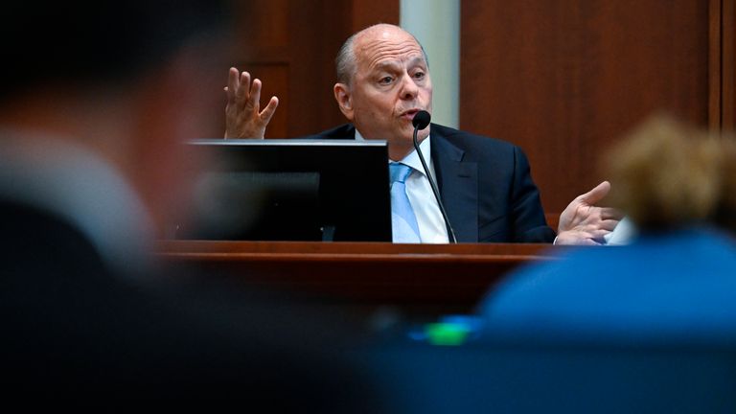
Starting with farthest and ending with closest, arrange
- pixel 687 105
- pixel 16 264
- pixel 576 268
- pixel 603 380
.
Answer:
pixel 687 105, pixel 576 268, pixel 603 380, pixel 16 264

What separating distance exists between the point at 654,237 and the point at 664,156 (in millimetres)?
90

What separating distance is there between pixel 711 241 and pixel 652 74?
7363 millimetres

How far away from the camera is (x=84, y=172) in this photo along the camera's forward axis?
3.89 feet

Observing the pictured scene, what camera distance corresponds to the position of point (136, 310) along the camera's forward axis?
1102mm

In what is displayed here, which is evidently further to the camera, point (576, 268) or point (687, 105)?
point (687, 105)

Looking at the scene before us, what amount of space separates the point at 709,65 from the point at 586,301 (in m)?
7.47

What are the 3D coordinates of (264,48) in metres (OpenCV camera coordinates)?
(-0.47, -0.72, 10.14)

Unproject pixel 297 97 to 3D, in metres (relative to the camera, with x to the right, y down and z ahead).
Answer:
(-0.32, -0.50, 10.11)

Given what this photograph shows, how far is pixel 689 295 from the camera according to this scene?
1.84 meters

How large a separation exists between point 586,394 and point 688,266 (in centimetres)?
33

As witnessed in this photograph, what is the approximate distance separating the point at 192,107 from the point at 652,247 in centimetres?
84

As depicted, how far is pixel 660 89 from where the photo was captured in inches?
369

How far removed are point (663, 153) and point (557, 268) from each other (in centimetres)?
17

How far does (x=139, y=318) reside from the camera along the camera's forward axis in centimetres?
110

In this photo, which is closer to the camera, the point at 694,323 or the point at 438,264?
the point at 694,323

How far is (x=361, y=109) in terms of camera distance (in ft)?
25.1

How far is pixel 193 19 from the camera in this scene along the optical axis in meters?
1.24

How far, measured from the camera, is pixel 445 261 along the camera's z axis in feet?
13.3

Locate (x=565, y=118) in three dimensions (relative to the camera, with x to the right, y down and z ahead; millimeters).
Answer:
(841, -377, 9461)

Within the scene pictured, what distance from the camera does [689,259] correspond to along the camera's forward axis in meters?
2.05

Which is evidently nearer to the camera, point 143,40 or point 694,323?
point 143,40

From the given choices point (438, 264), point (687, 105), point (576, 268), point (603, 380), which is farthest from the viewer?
point (687, 105)
